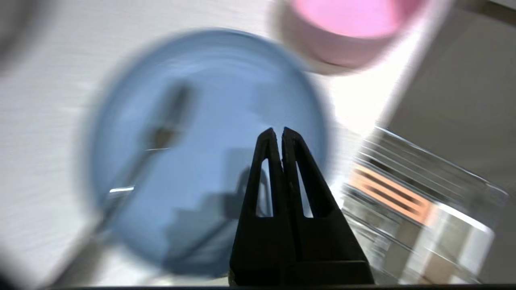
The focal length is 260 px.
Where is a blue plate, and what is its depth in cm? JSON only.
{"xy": [174, 224], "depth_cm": 21.5}
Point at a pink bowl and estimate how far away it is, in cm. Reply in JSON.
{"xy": [332, 21], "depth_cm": 24.6}
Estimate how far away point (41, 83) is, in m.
0.273
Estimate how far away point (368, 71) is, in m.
0.243
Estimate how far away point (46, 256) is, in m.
0.224
